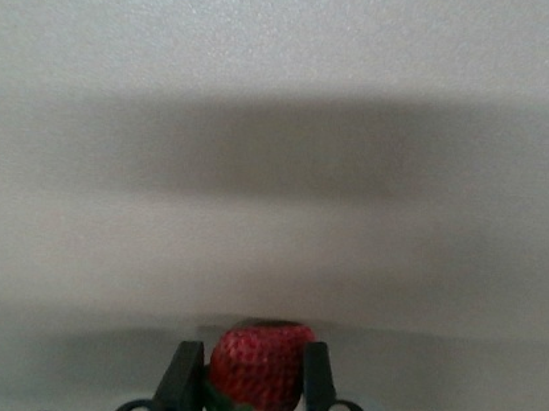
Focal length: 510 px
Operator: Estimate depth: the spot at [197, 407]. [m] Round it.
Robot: That's 0.16 m.
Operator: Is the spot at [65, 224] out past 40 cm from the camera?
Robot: no
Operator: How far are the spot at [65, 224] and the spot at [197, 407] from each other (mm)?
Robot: Straight line: 69 mm.
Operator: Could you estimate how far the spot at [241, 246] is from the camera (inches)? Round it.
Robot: 6 in or so.
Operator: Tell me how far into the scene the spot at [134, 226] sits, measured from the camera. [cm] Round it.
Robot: Depth: 16 cm.
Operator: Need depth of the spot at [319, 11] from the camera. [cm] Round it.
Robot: Looks like 14 cm.
